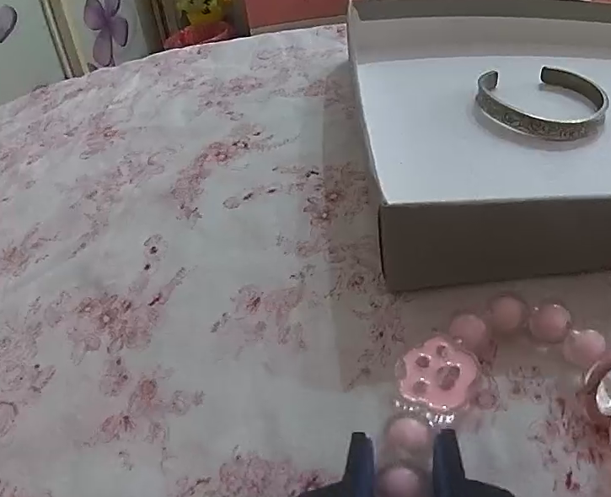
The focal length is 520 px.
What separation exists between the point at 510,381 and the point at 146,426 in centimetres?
10.6

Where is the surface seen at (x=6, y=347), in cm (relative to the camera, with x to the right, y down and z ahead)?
(-11.9, 3.3, 17.6)

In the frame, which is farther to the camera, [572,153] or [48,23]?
[48,23]

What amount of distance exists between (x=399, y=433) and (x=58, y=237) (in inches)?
6.97

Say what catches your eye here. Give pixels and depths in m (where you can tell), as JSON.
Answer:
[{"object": "pink bead bracelet", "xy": [541, 324]}, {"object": "silver cuff", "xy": [541, 113], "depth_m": 0.229}]

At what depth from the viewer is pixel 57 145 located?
0.292 m

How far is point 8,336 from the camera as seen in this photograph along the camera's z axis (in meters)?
0.180

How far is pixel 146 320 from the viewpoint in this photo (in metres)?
0.172

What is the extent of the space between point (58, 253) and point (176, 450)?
119 mm

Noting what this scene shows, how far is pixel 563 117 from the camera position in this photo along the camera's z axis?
0.225 meters

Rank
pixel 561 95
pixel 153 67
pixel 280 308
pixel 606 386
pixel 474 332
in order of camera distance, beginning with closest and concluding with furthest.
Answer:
1. pixel 606 386
2. pixel 474 332
3. pixel 280 308
4. pixel 561 95
5. pixel 153 67

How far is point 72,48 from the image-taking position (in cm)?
134.3

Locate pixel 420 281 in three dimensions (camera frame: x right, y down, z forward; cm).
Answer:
(3.5, 1.0, 15.6)

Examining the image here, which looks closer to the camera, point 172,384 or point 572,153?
point 172,384

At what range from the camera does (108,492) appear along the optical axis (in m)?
0.127

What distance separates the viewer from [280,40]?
349 millimetres

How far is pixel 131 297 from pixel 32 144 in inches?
7.56

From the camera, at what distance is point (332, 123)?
9.69 inches
